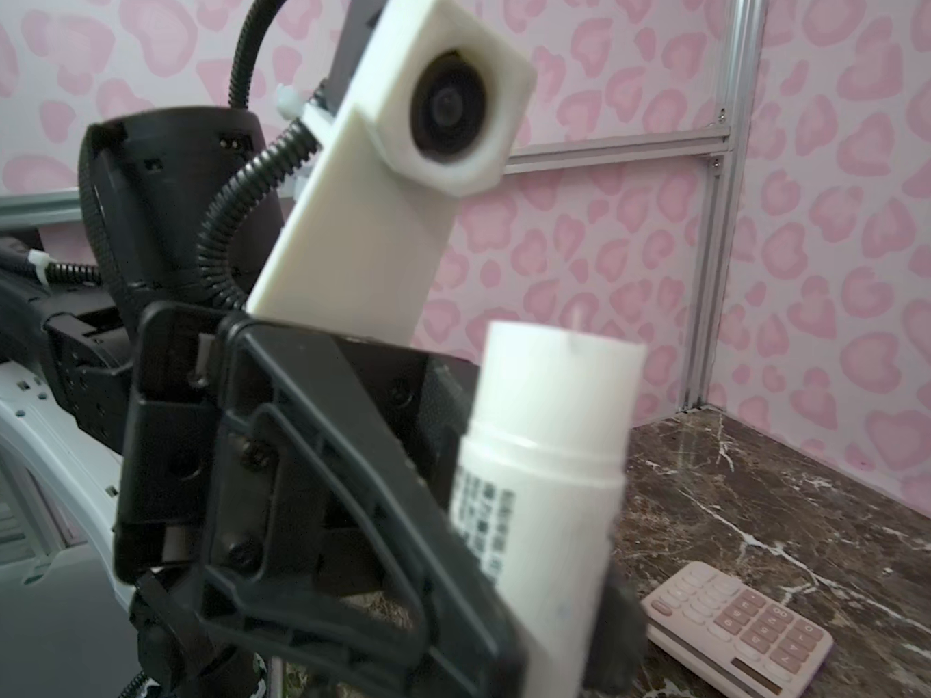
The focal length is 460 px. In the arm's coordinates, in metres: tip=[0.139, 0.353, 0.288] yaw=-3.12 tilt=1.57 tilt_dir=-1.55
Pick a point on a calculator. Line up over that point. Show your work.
Calculator: pixel (739, 638)
Where the gripper would land: (430, 659)
Offset right in the image ~ 0.223 m
Offset up in the image ~ 0.193 m
Image right, in the arm's axes = (cos(yaw), sin(yaw)) = (cos(-3.12), sin(-3.12)) = (-1.000, -0.022)
Image up, in the arm's axes = (-sin(yaw), cos(yaw)) = (0.022, -1.000)
Move = offset right * image right + offset up * image up = 0.223 * (-1.000, -0.022) + 0.193 * (0.022, -1.000) = (-0.219, -0.198) m
Goal = tip + move = (0.139, 0.353) + (-0.219, -0.198) = (-0.080, 0.155) m
Length of the move = sqrt((-0.219)**2 + (-0.198)**2) = 0.295 m
Already lined up (within 0.02 m)? 0.295 >= 0.02, so no
